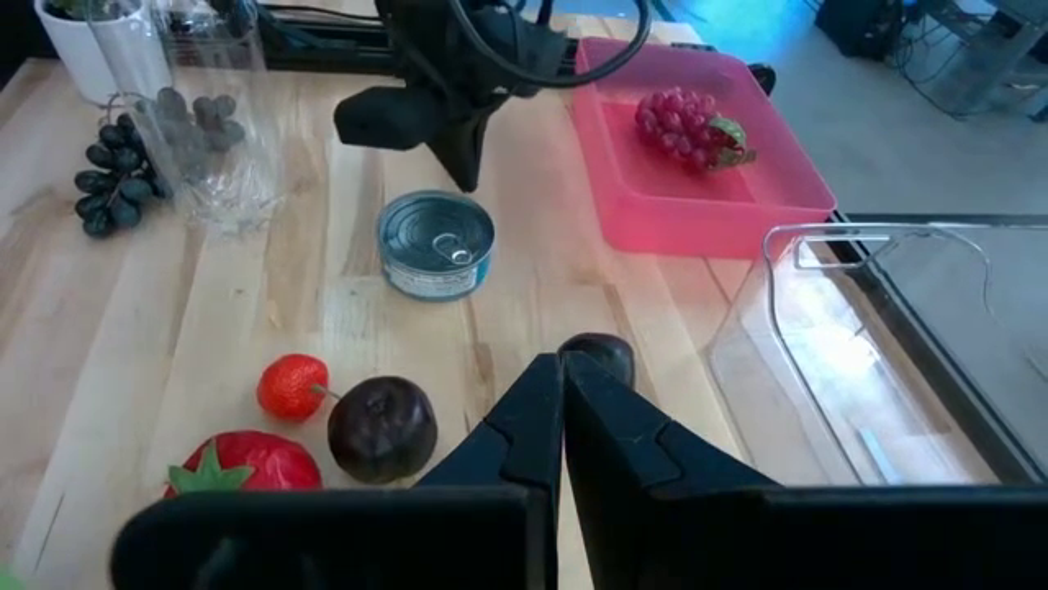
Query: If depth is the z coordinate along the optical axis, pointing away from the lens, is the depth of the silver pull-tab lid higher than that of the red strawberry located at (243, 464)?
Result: yes
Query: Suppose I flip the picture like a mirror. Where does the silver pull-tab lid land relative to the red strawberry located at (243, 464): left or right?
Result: left
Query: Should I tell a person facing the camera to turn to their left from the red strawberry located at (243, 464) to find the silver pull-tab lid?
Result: yes
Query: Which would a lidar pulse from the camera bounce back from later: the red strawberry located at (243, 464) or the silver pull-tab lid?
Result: the silver pull-tab lid
